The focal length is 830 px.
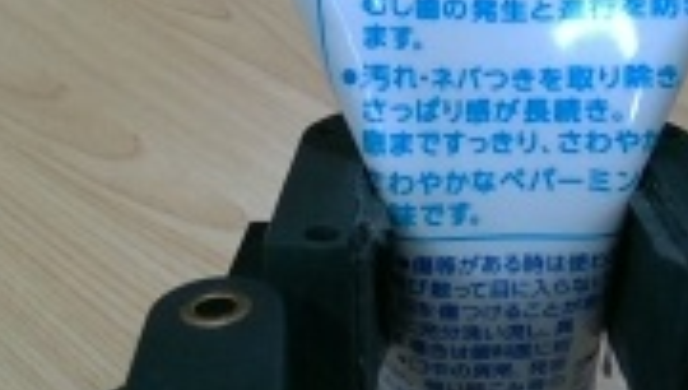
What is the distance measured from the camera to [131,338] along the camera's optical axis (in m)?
0.25

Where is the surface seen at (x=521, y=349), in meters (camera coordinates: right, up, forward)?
(0.019, -0.017, 0.090)

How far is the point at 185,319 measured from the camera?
0.237 ft

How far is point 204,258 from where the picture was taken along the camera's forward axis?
0.27 meters

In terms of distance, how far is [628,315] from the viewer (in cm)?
8.8

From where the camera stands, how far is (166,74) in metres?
0.31

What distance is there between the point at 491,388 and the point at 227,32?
244 mm

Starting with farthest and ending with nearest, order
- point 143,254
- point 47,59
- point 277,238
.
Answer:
point 47,59 > point 143,254 > point 277,238

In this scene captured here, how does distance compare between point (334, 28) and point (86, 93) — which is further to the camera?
point (86, 93)

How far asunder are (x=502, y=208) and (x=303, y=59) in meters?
0.23

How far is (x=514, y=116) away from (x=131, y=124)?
23.3cm

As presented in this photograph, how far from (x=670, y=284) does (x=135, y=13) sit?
28.2 centimetres

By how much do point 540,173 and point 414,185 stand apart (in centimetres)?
1.3

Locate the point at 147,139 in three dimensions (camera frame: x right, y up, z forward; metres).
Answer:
(-0.067, 0.019, 0.292)

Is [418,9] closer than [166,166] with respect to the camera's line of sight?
Yes

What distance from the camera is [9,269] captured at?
0.888 ft

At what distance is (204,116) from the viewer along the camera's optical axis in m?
0.29

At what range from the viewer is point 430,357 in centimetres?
9.1

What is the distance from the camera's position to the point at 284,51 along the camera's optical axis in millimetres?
306

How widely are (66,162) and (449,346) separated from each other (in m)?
0.23

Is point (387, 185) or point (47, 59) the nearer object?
point (387, 185)

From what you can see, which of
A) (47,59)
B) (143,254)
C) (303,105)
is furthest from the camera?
(47,59)

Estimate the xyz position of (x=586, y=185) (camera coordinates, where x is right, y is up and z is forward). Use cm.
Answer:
(2.5, 0.1, 8.4)
